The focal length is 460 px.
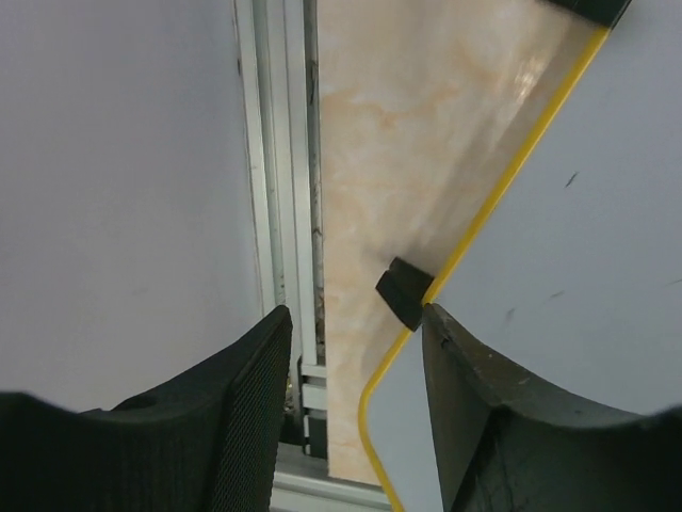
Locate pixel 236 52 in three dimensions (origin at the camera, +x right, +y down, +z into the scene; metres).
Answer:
(-0.056, -0.110, 0.250)

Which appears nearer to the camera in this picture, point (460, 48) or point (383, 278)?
point (460, 48)

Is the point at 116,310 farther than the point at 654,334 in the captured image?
No

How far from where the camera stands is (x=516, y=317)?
0.242 m

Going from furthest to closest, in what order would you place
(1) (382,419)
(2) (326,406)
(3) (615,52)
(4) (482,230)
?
(2) (326,406)
(1) (382,419)
(4) (482,230)
(3) (615,52)

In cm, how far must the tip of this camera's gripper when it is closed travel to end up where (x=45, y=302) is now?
10.3

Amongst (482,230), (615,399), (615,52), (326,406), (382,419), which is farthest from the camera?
(326,406)

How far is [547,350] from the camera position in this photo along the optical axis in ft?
0.808

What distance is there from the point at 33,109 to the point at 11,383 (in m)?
0.084

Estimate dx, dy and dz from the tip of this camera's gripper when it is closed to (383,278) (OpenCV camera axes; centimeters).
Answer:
(1.7, -0.7, 9.3)

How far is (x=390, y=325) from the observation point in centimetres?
26.4

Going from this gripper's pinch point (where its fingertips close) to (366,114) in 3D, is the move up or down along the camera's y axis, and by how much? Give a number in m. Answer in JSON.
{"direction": "up", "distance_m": 0.086}

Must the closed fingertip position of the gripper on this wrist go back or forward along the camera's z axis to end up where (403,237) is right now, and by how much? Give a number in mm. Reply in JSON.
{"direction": "forward", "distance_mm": 90}

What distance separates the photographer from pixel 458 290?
0.245 meters

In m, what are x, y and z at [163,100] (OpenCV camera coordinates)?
(-0.077, -0.067, 0.201)

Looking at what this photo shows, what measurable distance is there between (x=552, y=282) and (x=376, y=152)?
0.110 metres

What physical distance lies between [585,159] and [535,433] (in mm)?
185

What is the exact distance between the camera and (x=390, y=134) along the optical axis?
0.718ft

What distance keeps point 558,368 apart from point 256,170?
0.210 metres

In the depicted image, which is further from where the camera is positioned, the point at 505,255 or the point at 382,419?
the point at 382,419

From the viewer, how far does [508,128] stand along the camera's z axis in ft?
0.670

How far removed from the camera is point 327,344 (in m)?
0.281

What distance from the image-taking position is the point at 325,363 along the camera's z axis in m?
0.302

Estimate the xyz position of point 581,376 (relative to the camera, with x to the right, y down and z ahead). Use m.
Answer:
(0.132, 0.066, 0.247)

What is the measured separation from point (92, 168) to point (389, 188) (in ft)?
0.426

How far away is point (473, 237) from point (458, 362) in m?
0.137

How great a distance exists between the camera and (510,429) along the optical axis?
0.197 feet
